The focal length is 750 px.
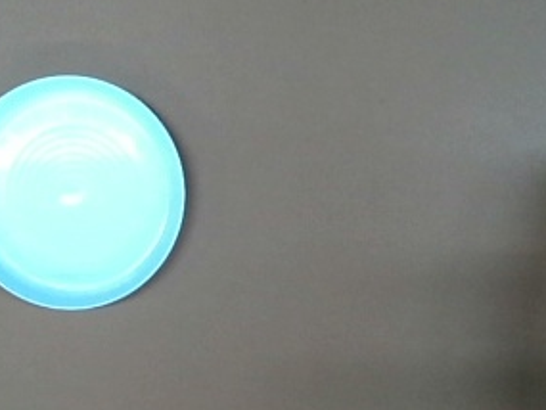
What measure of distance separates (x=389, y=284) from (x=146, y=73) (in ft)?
0.857

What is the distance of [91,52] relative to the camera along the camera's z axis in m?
0.600

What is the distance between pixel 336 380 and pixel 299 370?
31mm

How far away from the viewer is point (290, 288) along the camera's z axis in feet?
2.011

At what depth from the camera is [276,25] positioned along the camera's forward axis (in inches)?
24.00

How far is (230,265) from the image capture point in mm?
610

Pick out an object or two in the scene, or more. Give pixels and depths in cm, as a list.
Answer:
- blue plate (71, 192): 59.2 cm

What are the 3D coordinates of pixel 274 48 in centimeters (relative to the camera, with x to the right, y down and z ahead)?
(0.0, -12.3, 61.0)

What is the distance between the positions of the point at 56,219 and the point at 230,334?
0.562 feet

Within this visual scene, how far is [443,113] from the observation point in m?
0.620

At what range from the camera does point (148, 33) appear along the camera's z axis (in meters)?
0.603

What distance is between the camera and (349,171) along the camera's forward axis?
24.22 inches

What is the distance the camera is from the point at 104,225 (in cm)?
59.5

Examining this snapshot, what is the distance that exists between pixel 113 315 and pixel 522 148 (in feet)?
1.170

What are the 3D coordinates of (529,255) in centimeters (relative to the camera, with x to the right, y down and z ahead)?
(20.7, 4.3, 62.6)
